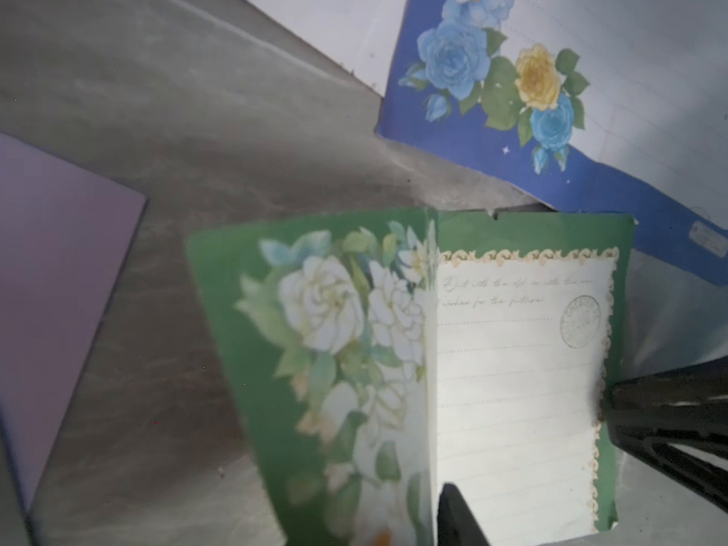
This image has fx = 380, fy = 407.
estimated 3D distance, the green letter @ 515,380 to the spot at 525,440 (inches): 1
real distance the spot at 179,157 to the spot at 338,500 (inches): 3
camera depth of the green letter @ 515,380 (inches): 5
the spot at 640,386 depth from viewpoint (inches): 5
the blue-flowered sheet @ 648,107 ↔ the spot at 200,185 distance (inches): 6
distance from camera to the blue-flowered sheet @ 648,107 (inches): 5
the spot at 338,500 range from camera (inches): 3
